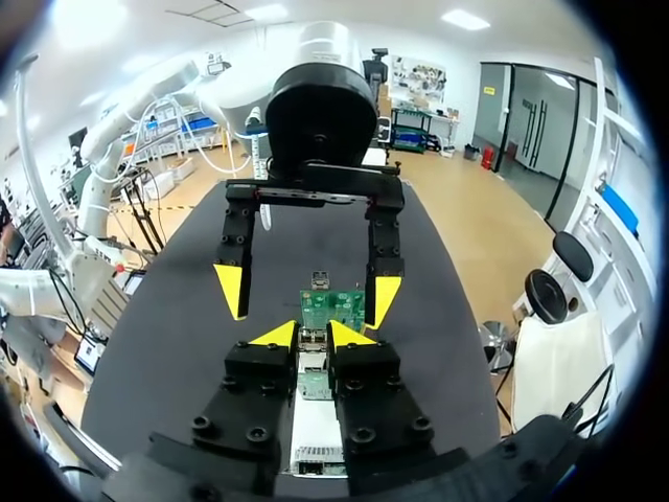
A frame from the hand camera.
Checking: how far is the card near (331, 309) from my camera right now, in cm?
The depth is 20.5 cm.
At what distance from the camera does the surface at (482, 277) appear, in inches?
About 50.6 in.
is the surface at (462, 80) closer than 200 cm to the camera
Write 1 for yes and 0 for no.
0
